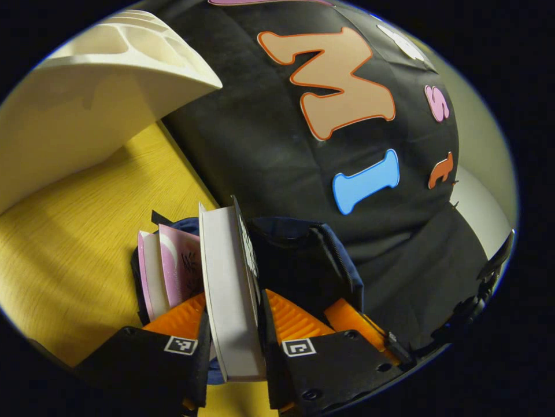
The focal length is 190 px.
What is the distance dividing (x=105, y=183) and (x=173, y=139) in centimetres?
28.6

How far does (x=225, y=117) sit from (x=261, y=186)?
0.22 metres

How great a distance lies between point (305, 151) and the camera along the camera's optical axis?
445 mm

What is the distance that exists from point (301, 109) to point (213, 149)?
0.791 feet

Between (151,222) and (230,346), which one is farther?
(151,222)

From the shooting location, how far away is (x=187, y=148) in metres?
0.40

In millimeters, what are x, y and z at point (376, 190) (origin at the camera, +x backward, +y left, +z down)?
(-560, -336, -69)

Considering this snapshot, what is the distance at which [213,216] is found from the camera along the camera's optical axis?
13.0cm

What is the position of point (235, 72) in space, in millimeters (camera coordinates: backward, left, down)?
(-295, 70, -342)

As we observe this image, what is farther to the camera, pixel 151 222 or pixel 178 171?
pixel 178 171

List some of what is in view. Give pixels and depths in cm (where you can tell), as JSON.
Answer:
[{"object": "dark blue schoolbag", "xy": [311, 255]}, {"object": "white plastic bookshelf", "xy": [79, 128]}, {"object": "black cover", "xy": [230, 290], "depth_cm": 10.2}, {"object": "pink cover", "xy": [174, 263]}, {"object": "yellow wooden table", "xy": [103, 231], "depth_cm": 13.2}]

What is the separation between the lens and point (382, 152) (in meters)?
0.48

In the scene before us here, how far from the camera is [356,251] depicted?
2.302 ft

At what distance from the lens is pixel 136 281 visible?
0.479ft

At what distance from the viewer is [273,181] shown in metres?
0.47

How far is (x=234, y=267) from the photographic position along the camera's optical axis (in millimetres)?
111
